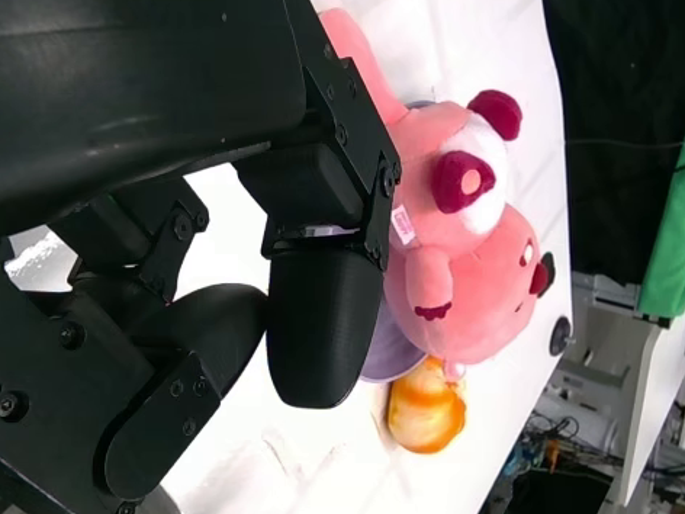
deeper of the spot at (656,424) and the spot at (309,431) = the spot at (656,424)
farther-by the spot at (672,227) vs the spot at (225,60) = 87.0 cm
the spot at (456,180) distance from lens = 29.8 cm
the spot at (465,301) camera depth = 35.0 cm
